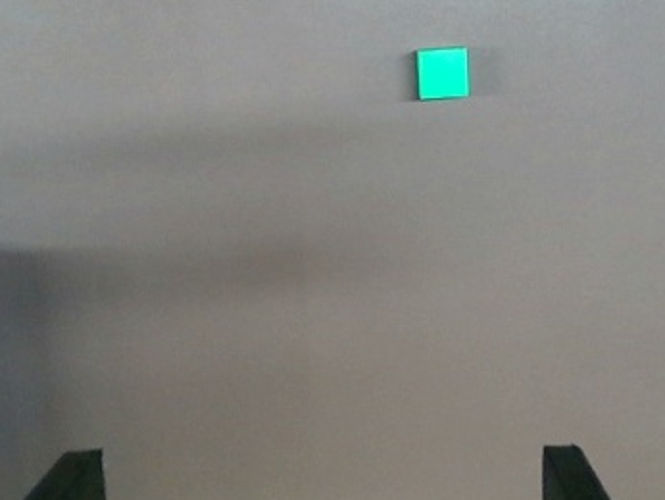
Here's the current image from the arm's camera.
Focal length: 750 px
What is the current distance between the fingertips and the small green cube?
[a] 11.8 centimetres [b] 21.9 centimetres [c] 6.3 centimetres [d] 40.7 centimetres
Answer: d
